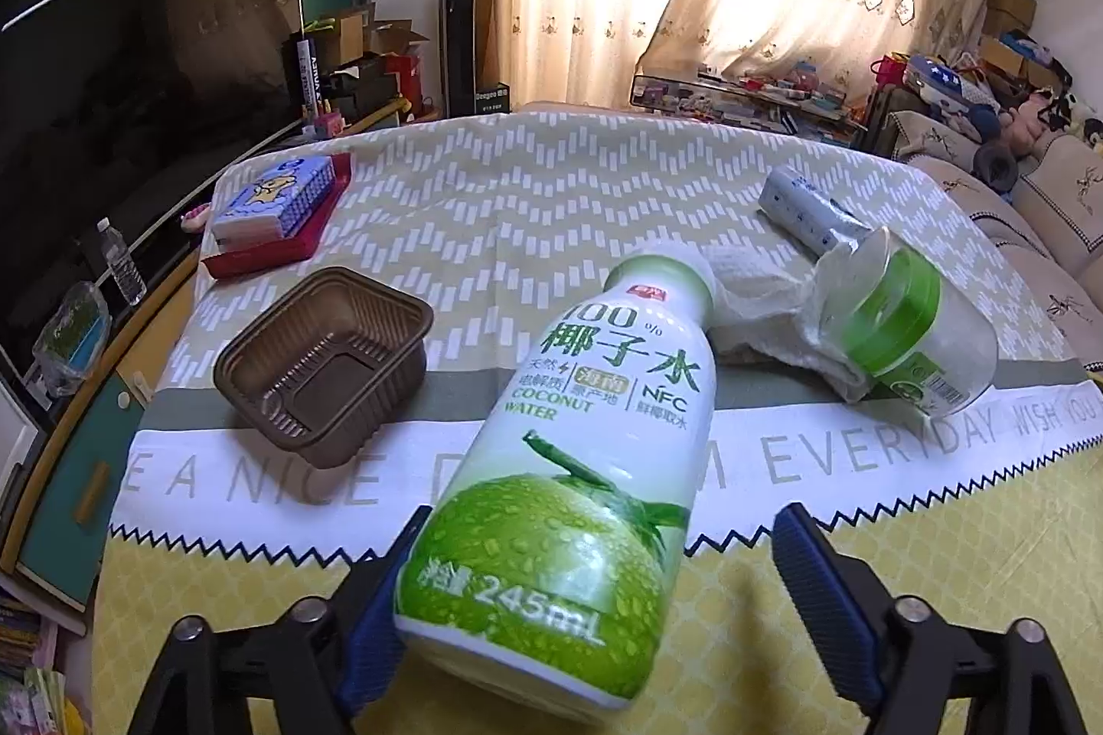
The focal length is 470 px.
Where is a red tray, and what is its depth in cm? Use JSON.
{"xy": [299, 247], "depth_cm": 20.0}
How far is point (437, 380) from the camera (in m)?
0.164
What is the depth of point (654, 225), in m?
0.246
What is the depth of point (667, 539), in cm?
8.1
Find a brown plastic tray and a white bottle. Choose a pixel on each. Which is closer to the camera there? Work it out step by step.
Brown plastic tray: pixel (324, 365), depth ≈ 16.1 cm
White bottle: pixel (537, 579), depth ≈ 7.0 cm
Depths: 7.0 < 16.1
Answer: white bottle
